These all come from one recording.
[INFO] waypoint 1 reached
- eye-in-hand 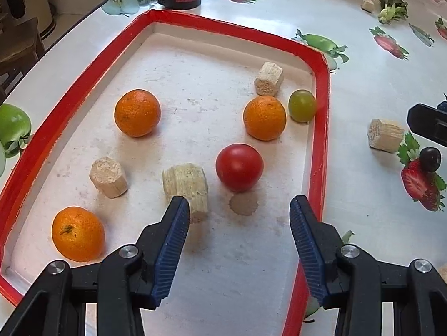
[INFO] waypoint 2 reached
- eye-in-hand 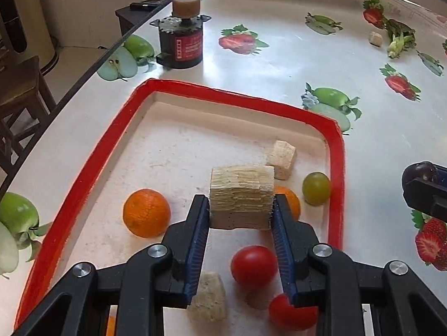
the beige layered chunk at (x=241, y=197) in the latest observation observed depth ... 0.105 metres
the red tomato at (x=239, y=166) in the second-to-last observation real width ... 0.031 metres
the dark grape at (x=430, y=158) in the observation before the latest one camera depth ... 0.209 metres
